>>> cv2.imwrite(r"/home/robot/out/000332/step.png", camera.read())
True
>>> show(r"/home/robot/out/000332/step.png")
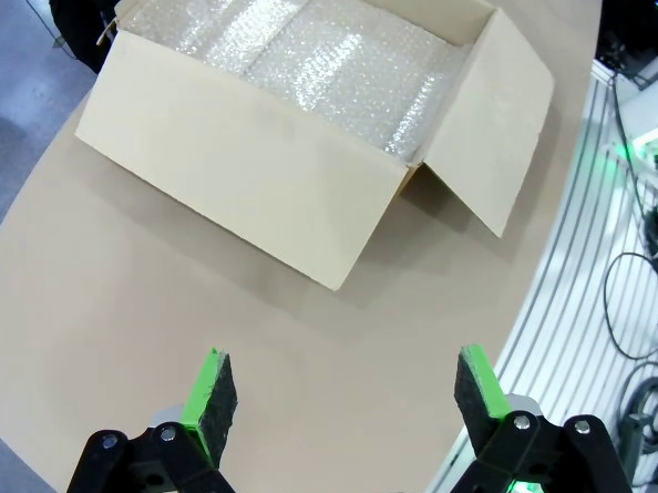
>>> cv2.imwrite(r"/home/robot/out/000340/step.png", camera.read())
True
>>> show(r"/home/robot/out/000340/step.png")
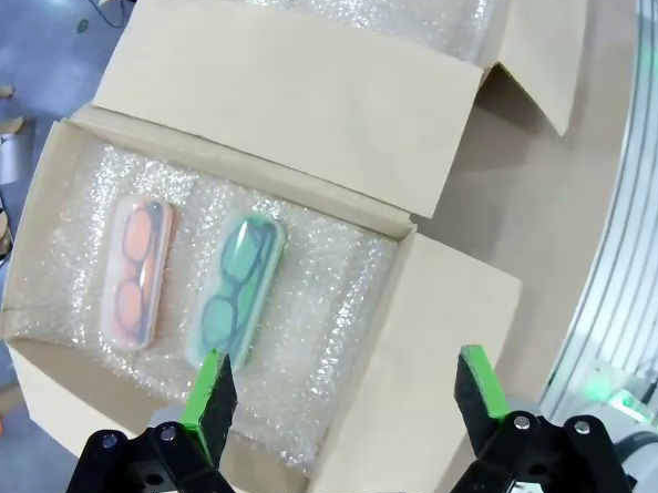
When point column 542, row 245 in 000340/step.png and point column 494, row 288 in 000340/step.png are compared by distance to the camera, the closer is point column 494, row 288 in 000340/step.png.
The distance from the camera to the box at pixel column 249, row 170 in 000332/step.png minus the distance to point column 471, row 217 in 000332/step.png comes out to -8.6 cm.
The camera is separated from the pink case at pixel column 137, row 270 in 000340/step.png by 41.3 cm.
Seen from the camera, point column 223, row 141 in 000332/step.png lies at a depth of 34.9 cm.
